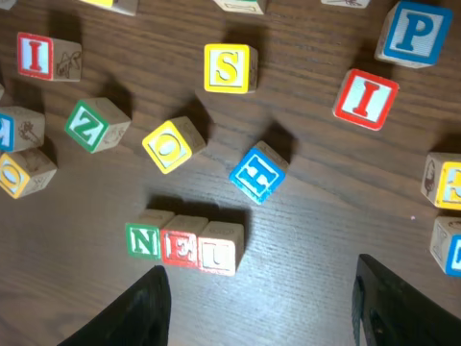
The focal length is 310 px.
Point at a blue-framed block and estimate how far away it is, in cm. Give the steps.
Position in the image: (257, 177)
Edges: (241, 161), (274, 191)
Size in pixels = sqrt((274 - 241)^2 + (191 - 161)^2) = 45 px
Physical size: about 3.0 cm
Distance = focal length * physical size / size in pixels = 310 * 3.0 / 45 = 20.7 cm
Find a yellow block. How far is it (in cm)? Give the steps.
Position in the image: (228, 57)
Edges: (226, 92), (228, 44)
Size in pixels = sqrt((228 - 226)^2 + (92 - 44)^2) = 48 px
Physical size: about 3.0 cm
Distance = focal length * physical size / size in pixels = 310 * 3.0 / 48 = 19.4 cm
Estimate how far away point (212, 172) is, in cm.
25.4
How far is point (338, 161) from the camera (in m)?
0.232
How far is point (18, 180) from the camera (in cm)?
25.8
